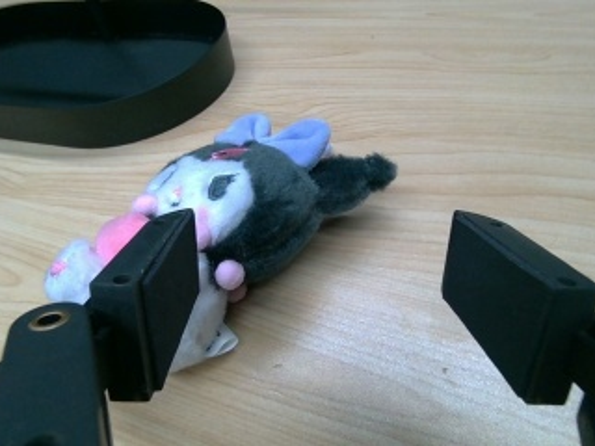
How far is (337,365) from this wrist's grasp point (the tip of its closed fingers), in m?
0.06

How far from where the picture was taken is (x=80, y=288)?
0.11 metres

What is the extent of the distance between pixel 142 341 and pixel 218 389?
0.08 m

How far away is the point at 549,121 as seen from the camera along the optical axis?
8.51 inches

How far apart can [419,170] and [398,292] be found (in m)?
0.07

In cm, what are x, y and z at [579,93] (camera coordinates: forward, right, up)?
(22.9, 15.8, 7.2)

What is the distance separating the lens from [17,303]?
0.18 meters

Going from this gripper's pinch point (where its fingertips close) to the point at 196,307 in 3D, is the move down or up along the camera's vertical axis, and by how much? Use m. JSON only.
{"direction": "down", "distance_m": 0.019}

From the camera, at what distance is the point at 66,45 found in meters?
0.36

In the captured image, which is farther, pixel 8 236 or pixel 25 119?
pixel 25 119

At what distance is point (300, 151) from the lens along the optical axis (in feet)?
0.54

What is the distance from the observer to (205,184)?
0.15 meters

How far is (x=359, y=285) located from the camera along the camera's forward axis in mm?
165

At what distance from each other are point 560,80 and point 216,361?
0.805 ft

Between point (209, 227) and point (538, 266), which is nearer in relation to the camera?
point (538, 266)

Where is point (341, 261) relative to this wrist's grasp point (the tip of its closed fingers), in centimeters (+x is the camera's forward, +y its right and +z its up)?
(6.1, 1.3, -1.0)

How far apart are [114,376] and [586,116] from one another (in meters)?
0.25

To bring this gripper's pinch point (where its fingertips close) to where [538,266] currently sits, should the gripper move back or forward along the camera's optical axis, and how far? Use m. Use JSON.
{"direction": "back", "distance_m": 0.039}

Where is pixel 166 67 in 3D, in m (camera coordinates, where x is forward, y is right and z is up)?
(0.307, -0.101, 0.119)

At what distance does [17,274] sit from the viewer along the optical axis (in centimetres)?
19.1

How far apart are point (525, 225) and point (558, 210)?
0.059 feet

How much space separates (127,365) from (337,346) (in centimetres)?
9.3

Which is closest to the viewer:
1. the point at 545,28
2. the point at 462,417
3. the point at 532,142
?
the point at 462,417

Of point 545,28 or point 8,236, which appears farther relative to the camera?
point 545,28

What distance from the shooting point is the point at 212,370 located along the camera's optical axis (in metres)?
0.15

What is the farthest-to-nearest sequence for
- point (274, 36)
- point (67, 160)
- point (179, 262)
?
point (274, 36), point (67, 160), point (179, 262)

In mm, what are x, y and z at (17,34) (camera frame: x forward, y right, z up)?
(382, -271, 183)
